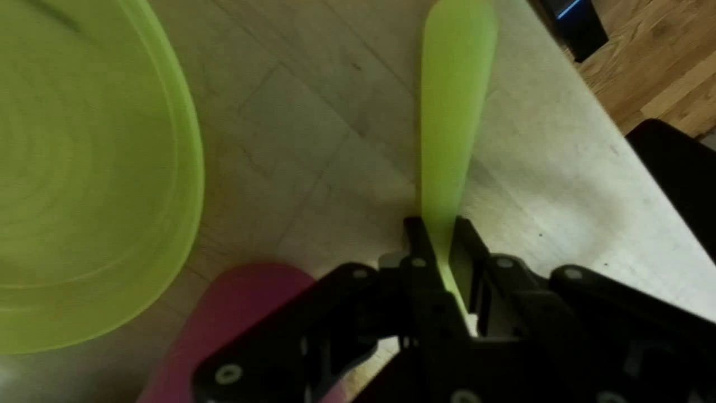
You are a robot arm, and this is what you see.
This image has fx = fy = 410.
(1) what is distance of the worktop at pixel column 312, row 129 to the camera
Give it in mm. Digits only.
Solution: 145
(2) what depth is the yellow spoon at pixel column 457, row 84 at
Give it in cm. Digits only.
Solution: 13.4
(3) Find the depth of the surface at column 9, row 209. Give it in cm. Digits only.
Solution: 15.4
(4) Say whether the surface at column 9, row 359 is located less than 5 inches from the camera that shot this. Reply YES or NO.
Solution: NO
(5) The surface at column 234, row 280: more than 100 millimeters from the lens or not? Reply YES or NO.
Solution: YES
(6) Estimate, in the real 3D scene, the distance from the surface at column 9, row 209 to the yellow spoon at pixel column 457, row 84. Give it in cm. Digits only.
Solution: 16.9
